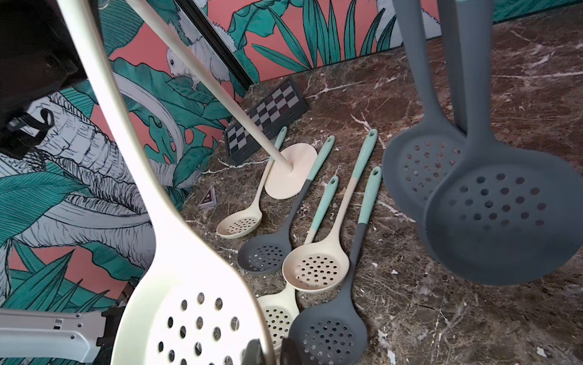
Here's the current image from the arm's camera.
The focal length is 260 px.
depth of the spot at (198, 84) relative to the spot at (34, 12), how much more
Give it in centimeters. 67.7
Say which is nearer to the lens: the spot at (354, 302) or the spot at (65, 223). spot at (354, 302)
Judging from the image, how far is the spot at (34, 12) from the spot at (365, 357)? Give it in centimeters. 44.8
The spot at (454, 287) — depth? Give it in centimeters. 32.9
How far does the spot at (365, 357) lie from the point of view of this shot? Give it in centimeters. 33.4
What's the distance from my viewpoint to the spot at (344, 74)? Give it in centimeters. 67.5
